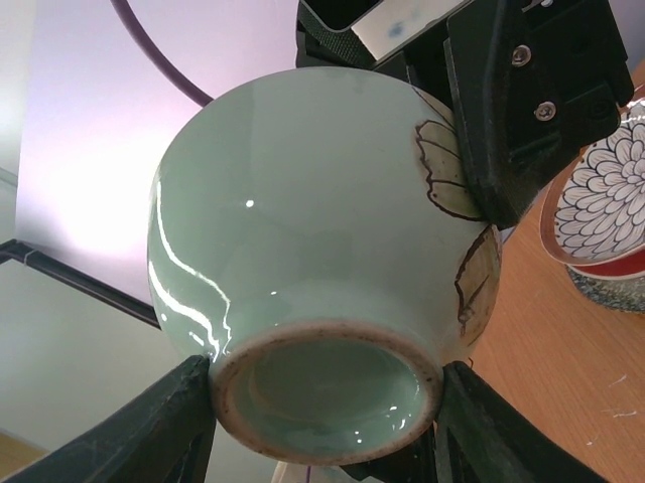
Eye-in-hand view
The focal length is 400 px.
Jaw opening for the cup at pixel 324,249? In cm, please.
8.3 cm.

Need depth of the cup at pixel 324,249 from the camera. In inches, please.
3.2 in.

